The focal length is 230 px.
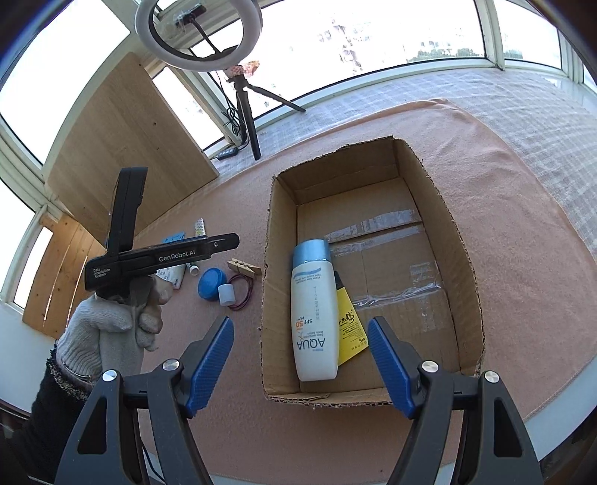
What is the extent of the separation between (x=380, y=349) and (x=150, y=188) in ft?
2.056

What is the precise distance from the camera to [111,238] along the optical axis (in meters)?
0.149

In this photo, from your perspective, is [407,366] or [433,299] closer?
[407,366]

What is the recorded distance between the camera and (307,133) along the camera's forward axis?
434 millimetres

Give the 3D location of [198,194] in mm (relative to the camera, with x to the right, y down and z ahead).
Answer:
(-243, -155, 504)

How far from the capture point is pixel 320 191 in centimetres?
30.2

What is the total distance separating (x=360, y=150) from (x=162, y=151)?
0.452 m

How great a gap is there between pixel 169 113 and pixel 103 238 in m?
0.521

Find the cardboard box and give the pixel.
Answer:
(463,269)

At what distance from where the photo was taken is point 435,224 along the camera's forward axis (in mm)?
193

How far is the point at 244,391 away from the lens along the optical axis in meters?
0.228

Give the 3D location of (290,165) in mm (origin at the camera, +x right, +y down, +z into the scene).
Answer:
(-17, -168, 390)

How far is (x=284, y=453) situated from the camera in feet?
0.573

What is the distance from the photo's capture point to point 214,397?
0.237 metres

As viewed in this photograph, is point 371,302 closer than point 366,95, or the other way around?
point 371,302

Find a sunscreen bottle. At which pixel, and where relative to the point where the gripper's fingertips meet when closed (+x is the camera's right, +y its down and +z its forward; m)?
(313, 317), offset (0.012, 0.016, 0.071)

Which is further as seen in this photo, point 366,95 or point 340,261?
point 366,95

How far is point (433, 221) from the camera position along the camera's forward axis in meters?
0.199

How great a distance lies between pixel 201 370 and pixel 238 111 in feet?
1.774
